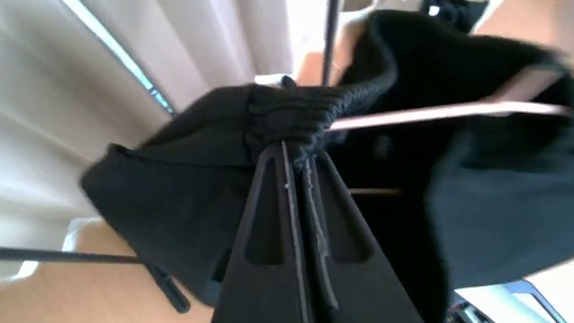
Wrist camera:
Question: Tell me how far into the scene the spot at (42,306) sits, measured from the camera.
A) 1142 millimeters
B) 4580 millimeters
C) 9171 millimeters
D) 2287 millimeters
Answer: A

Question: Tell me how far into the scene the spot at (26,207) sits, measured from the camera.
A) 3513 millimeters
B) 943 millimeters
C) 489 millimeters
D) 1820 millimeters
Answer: B

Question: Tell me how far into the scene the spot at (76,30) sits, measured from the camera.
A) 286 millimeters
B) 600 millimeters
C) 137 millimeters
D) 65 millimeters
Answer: B

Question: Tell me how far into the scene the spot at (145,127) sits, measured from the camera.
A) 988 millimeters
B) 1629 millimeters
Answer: A

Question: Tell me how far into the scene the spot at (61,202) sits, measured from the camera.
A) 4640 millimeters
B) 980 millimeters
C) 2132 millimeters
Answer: B

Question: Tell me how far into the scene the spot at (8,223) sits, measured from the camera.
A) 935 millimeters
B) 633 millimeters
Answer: A

